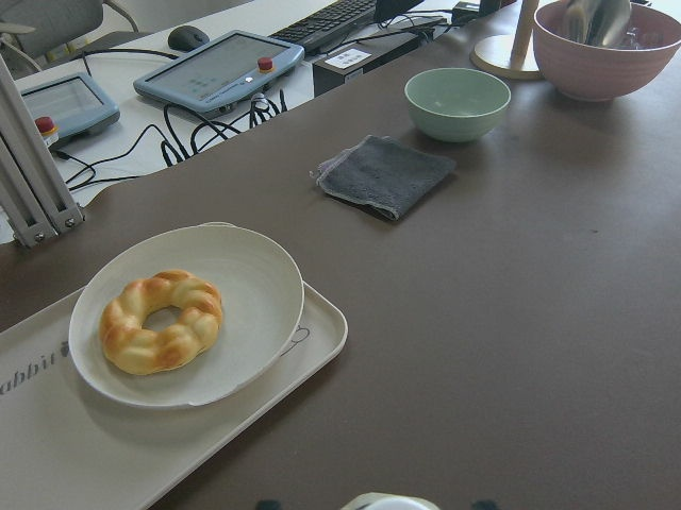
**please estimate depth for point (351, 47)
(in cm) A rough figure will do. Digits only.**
96

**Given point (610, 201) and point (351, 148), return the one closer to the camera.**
point (610, 201)

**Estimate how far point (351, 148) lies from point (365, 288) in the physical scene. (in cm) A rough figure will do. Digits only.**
25

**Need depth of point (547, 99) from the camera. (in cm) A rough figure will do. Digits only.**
73

